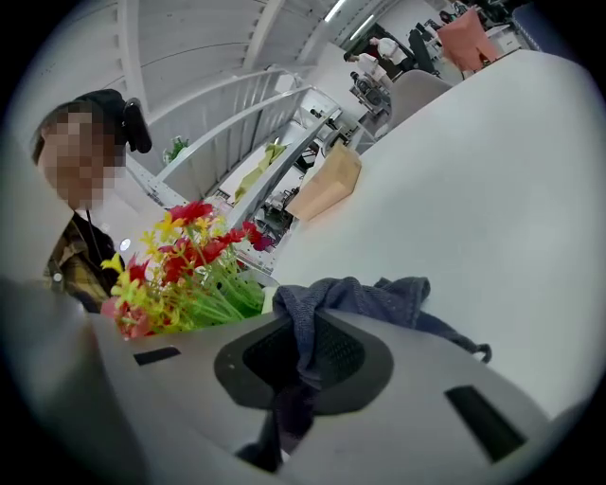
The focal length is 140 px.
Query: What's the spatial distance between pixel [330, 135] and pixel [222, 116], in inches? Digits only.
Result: 48
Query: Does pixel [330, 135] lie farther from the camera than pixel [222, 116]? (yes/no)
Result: Yes.
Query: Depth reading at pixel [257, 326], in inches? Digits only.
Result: 3
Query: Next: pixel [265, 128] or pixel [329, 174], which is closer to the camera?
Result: pixel [329, 174]
